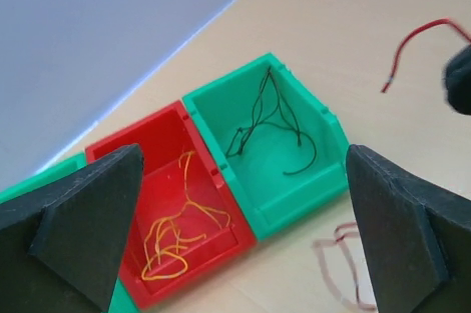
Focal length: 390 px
I'd like to know the width of the green plastic bin at (x=291, y=193). Tell me briefly. About 121 mm.
Check which of the green plastic bin at (x=291, y=193) and the red plastic bin at (x=166, y=134) is farther from the camera. Tell me briefly. Farther: the red plastic bin
